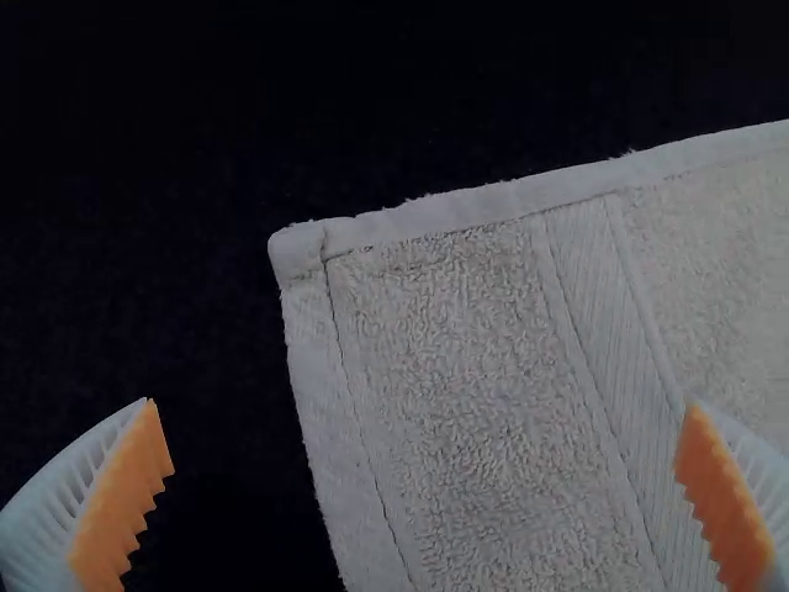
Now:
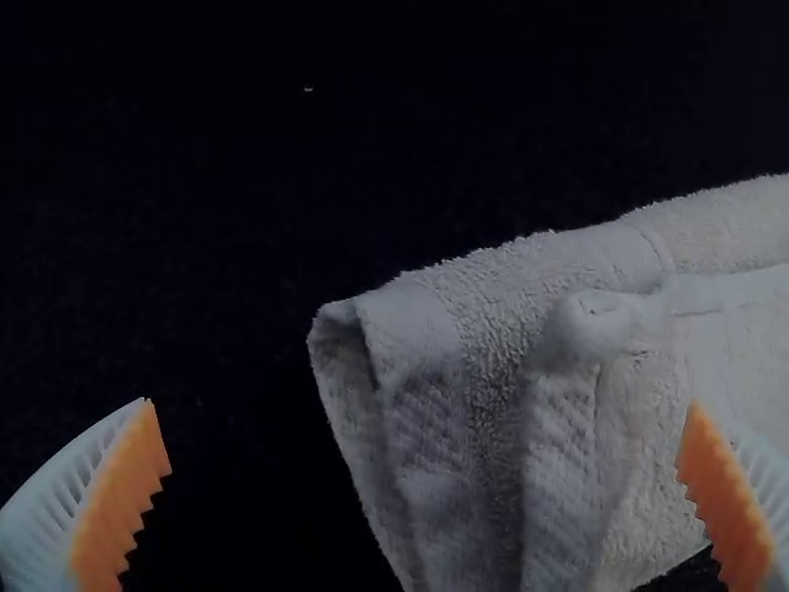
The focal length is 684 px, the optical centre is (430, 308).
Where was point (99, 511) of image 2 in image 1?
on the gripper
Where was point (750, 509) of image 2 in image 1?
on the gripper
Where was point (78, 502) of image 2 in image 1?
on the gripper
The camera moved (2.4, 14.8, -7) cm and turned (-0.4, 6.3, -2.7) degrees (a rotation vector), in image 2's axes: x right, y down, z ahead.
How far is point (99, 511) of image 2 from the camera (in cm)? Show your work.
Match in image 1: it moves with the camera, so can't triangulate
Depth ≈ 8.4 cm
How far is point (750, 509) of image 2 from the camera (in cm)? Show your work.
Match in image 1: it moves with the camera, so can't triangulate
Depth ≈ 8.6 cm
